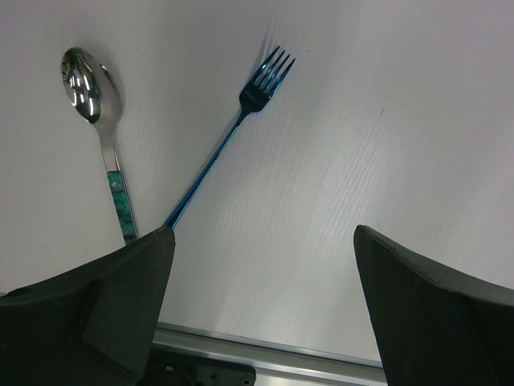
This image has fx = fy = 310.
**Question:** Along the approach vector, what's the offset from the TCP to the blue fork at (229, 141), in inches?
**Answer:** 5.2 inches

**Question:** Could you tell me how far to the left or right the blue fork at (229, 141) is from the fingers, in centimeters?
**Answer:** Left by 3.1 centimeters

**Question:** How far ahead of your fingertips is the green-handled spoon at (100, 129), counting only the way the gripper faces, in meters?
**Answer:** 0.128 meters

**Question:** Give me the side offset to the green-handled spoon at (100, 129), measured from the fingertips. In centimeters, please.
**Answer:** Left by 13.8 centimeters

